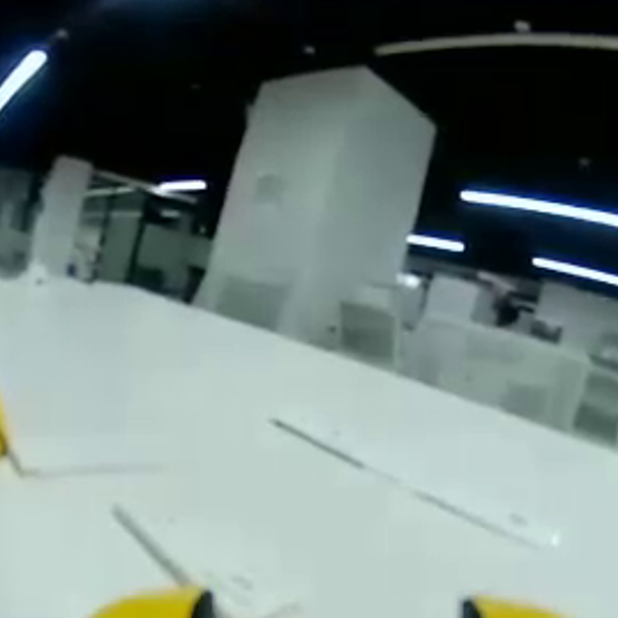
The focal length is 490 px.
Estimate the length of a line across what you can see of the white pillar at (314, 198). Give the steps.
Real size ≈ 138.1 cm
Edges: (234, 176), (412, 226)
Size in the image = sqrt((412 - 234)^2 + (226 - 176)^2) = 185 px
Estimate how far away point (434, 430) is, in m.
0.562
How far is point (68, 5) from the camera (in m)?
2.378
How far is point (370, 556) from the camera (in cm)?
24.4
